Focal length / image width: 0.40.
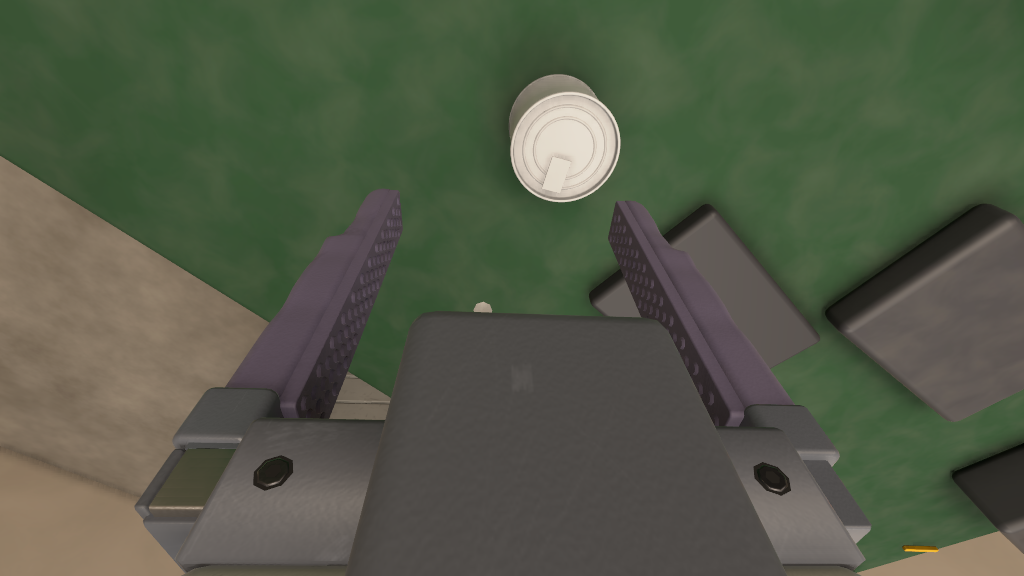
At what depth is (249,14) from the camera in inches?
11.53

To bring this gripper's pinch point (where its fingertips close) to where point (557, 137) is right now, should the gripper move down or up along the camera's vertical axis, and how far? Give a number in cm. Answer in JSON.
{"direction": "up", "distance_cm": 7.2}

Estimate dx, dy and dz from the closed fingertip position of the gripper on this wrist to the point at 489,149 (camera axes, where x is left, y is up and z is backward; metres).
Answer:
(0.017, 0.085, -0.184)

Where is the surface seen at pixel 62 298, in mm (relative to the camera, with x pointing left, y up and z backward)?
(1356, -32, -1295)

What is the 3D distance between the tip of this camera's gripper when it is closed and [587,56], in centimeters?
21.0

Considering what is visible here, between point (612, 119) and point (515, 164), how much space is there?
0.227 feet

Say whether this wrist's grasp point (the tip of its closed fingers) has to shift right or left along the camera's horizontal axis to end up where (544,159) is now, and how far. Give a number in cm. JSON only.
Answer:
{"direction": "right", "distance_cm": 2.4}

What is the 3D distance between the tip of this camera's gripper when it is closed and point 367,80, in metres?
0.224

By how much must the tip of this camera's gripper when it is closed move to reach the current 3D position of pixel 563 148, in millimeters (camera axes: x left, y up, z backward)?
(-36, 66, -124)

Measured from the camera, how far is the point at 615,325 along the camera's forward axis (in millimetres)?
50

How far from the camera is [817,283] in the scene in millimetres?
436

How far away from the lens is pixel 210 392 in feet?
0.245

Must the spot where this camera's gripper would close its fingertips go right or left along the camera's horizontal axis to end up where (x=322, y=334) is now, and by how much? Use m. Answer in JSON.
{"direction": "left", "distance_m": 0.040}

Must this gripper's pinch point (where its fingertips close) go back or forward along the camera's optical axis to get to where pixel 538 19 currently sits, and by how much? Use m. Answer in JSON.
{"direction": "forward", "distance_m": 0.132}

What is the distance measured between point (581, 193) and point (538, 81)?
90mm

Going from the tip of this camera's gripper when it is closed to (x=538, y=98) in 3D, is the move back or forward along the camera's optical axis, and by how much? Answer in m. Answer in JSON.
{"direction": "forward", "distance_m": 0.111}

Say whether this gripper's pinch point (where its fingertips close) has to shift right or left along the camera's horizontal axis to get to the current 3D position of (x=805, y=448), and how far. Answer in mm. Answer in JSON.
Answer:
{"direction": "right", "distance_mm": 52}

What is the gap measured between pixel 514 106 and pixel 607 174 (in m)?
0.091

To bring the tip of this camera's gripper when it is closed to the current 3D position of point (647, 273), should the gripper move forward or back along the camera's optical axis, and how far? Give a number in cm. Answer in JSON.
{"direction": "back", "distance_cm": 3.8}

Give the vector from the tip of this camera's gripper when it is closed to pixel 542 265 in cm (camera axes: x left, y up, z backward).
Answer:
(-3.1, -0.6, -24.9)
